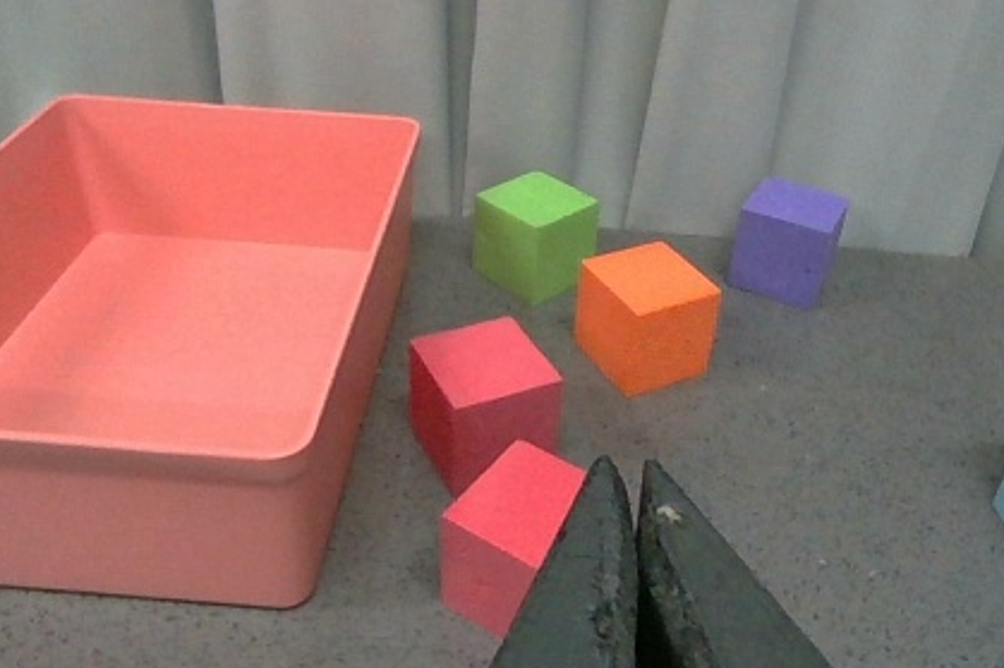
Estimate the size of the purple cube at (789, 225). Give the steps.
Actual size ~ 7.9 cm
Edges: (770, 296), (801, 186)
Apparent size = sqrt((801 - 770)**2 + (296 - 186)**2) = 114 px
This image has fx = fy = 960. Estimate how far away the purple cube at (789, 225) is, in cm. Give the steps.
Distance = focal length * actual size / apparent size = 960 * 7.9 / 114 = 66.5 cm
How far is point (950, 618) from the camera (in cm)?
44.2
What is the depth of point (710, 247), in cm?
72.0
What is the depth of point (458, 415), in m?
0.46
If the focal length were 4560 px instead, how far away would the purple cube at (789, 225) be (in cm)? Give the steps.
Distance = focal length * actual size / apparent size = 4560 * 7.9 / 114 = 316.0 cm
